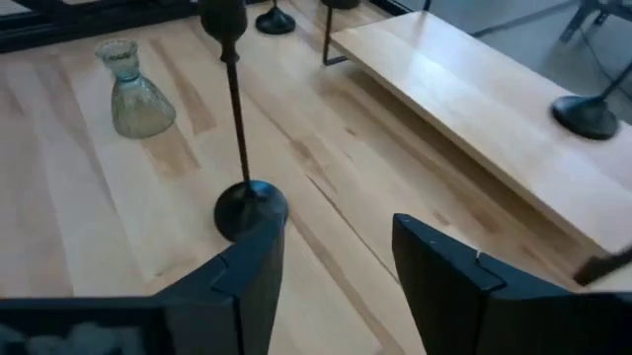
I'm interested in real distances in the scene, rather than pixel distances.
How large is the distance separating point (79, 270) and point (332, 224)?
0.713 feet

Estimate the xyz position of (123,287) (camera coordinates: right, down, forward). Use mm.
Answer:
(-151, 88, 255)

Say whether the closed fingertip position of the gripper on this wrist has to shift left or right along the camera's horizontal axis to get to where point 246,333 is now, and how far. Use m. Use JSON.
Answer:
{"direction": "left", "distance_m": 0.024}

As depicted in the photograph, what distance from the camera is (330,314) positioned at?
0.255 meters

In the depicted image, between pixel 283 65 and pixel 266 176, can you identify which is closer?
pixel 266 176

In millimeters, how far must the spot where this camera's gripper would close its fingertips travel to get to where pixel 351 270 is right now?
183

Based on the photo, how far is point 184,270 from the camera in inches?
10.56

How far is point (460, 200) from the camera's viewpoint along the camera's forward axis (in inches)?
13.38

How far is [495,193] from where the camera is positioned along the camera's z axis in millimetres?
350

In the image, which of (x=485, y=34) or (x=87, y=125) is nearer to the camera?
(x=87, y=125)

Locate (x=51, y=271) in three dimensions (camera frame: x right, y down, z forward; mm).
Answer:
(-212, 77, 258)

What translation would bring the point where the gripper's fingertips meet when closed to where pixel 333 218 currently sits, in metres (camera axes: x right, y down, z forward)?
(0.009, 0.021, 0.204)

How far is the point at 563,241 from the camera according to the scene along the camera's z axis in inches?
12.42

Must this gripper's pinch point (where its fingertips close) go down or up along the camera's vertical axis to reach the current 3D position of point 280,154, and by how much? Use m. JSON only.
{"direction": "up", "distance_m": 0.044}

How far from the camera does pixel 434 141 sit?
0.398 meters

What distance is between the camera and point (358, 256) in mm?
289

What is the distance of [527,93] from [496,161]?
0.494 feet

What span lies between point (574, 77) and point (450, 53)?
93.32 inches

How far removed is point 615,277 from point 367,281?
23.2 centimetres

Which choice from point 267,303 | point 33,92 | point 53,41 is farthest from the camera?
point 53,41

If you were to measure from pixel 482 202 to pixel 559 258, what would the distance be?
0.083 m

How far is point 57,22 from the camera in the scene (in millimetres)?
472

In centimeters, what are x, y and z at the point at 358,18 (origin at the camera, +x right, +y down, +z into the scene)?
(8.7, -30.2, 60.8)

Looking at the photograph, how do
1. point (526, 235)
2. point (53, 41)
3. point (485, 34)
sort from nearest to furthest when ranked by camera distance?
1. point (526, 235)
2. point (53, 41)
3. point (485, 34)

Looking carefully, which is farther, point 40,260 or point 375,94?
point 375,94

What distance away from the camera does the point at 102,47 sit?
0.313 m

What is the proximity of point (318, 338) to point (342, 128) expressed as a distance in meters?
0.243
